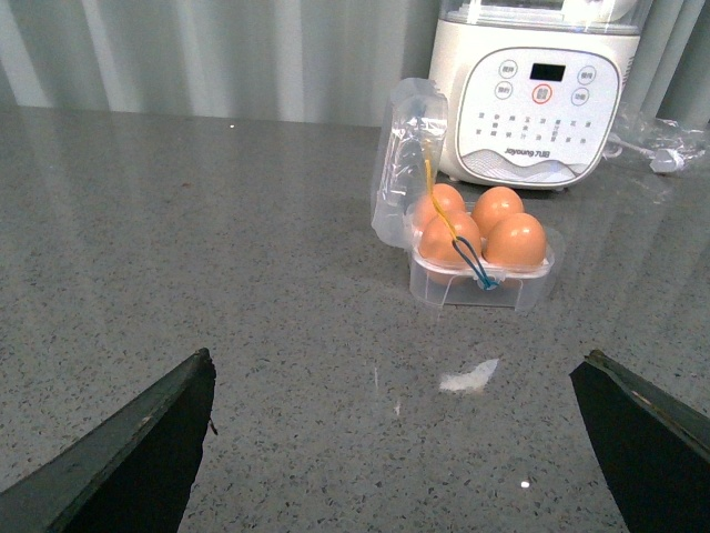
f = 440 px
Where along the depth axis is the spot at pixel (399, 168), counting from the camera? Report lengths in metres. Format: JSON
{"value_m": 0.274}
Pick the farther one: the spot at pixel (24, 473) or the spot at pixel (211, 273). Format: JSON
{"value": "spot at pixel (211, 273)"}
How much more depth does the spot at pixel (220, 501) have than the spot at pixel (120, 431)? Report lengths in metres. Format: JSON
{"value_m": 0.120}
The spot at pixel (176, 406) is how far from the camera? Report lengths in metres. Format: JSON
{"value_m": 0.081}
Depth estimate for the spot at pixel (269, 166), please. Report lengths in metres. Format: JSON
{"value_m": 0.554}
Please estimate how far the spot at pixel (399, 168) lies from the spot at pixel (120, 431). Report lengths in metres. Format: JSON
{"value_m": 0.232}
